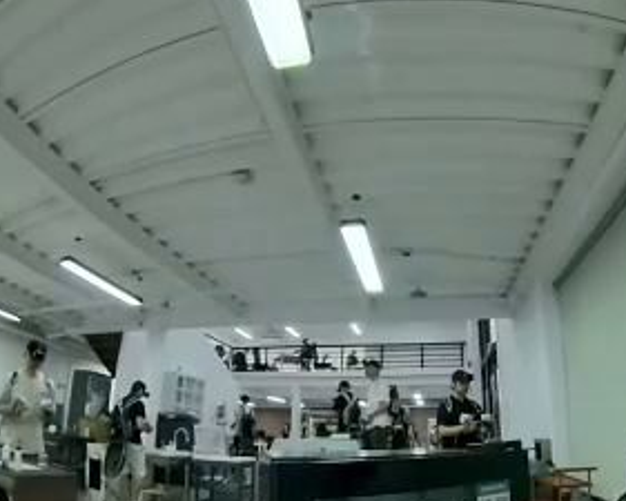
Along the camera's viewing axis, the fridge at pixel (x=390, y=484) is 0.33 m out.
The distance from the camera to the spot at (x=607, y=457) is 1.42 m.
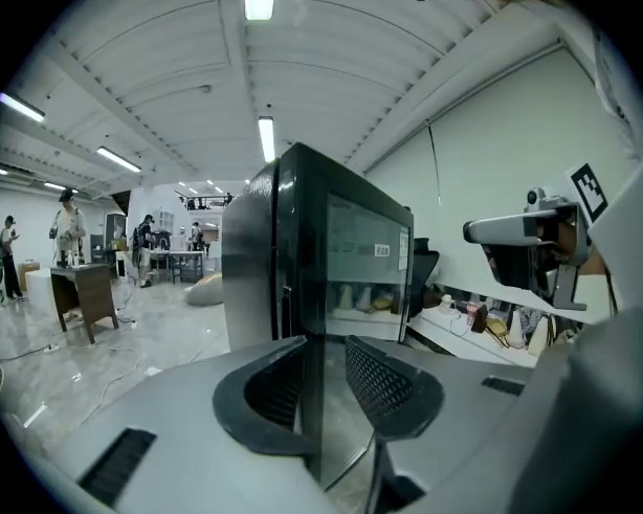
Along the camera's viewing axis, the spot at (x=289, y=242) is 0.15 m out.
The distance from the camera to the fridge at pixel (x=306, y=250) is 0.15 m.
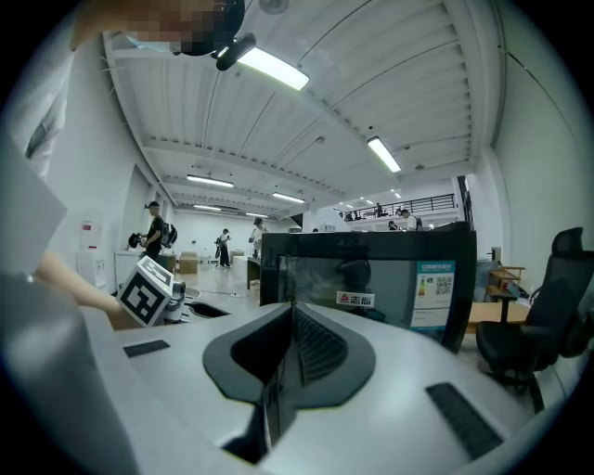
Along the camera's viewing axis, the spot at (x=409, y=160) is 2.23 m out.
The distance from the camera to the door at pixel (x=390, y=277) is 0.19 m.
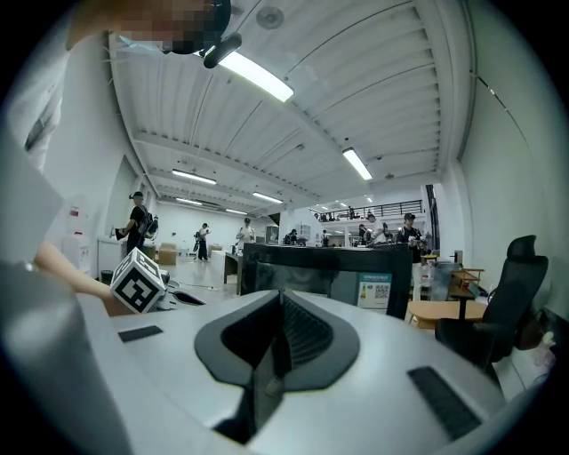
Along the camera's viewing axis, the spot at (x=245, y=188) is 4.32 m out.
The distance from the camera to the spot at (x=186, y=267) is 3.66 m.
